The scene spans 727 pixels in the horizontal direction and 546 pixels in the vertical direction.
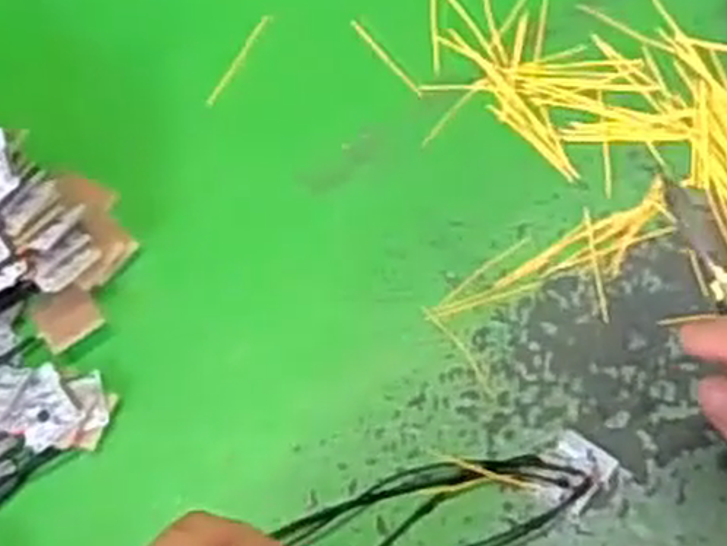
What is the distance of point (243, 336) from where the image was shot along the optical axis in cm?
50.3

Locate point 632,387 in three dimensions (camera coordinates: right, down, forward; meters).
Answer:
(0.115, 0.049, 0.475)

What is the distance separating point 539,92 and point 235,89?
14.0 cm

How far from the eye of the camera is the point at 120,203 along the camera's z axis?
1.748 feet

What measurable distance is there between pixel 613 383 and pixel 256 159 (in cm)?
19.0

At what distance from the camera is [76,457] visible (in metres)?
0.491

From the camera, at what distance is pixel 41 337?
50.9cm

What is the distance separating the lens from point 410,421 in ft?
1.575

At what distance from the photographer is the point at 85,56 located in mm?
562

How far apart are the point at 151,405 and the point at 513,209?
17.9 cm

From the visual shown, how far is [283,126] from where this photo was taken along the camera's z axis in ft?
1.755

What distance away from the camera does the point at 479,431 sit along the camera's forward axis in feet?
1.559

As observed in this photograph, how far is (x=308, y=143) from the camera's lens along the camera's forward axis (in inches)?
20.88

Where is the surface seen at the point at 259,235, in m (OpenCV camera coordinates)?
(-0.046, -0.016, 0.519)

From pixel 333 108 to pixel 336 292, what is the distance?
8.8 cm

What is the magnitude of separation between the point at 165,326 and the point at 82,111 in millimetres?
114

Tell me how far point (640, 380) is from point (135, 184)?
24.3cm

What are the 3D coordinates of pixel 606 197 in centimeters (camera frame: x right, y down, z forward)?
(10.8, -3.3, 50.4)
